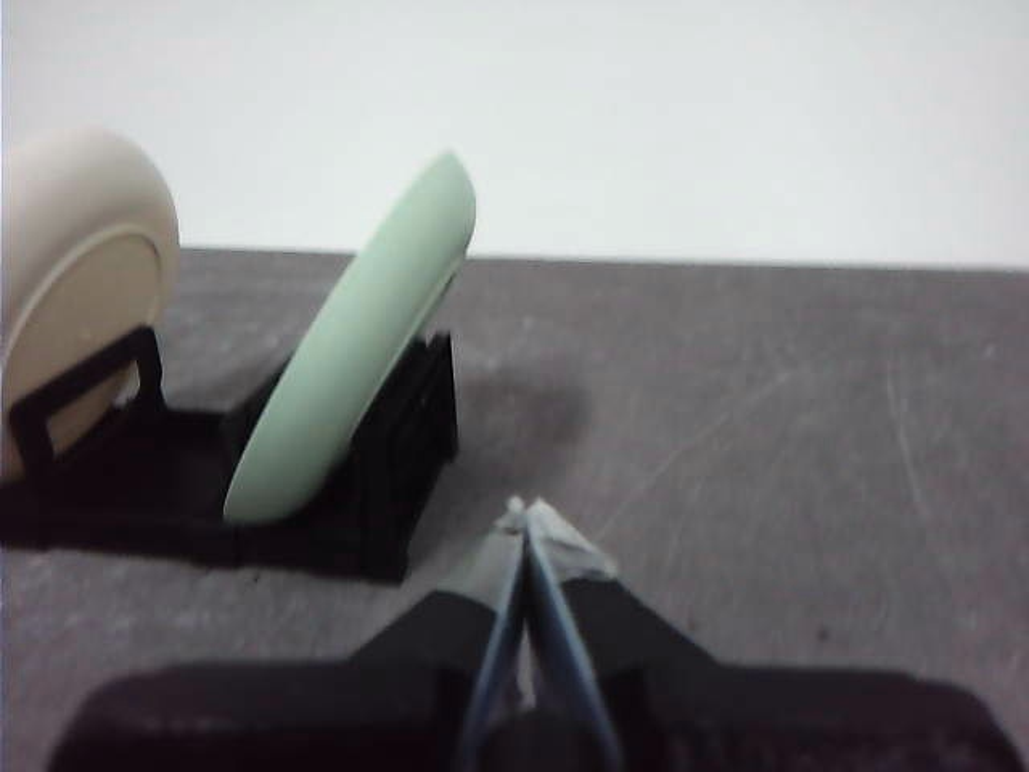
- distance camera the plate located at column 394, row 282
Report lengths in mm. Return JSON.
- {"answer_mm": 266}
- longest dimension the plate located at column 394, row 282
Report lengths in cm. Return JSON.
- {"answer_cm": 17.2}
